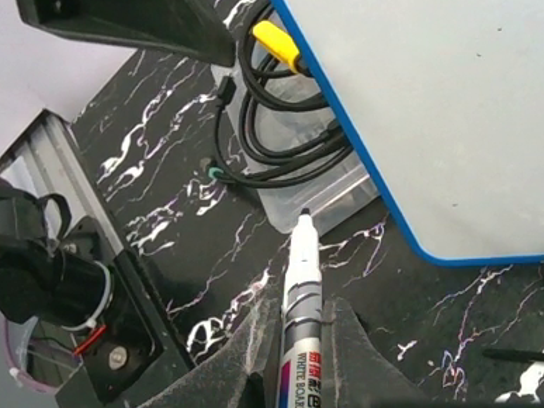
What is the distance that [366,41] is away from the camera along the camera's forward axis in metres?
0.261

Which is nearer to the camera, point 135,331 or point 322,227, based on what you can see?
point 322,227

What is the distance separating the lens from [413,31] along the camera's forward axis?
0.813 ft

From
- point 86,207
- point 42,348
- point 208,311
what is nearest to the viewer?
point 208,311

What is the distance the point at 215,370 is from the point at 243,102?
16.15 inches

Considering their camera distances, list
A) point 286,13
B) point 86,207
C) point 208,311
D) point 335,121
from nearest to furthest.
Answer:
1. point 286,13
2. point 335,121
3. point 208,311
4. point 86,207

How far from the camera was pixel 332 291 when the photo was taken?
1.403 ft

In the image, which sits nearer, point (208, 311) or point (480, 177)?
point (480, 177)

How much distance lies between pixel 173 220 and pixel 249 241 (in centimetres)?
9.7

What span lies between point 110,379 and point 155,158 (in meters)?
0.218

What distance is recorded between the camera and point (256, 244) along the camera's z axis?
489mm

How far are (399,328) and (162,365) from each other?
0.205 m

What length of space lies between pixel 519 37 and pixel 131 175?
46.1 cm

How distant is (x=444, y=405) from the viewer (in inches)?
1.31

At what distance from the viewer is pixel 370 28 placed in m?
0.255

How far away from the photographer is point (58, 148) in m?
0.733

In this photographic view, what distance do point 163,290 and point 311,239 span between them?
375mm

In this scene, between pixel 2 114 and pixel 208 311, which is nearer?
pixel 208 311

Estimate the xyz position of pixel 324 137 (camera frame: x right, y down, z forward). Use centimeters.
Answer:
(3.6, -4.5, 41.8)

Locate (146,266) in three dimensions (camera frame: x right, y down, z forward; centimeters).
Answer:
(-11.0, 5.6, 55.4)

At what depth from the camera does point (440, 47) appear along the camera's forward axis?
9.79 inches

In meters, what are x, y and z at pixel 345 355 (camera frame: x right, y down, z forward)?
(0.012, 0.025, 0.100)

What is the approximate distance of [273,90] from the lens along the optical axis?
1.589 ft
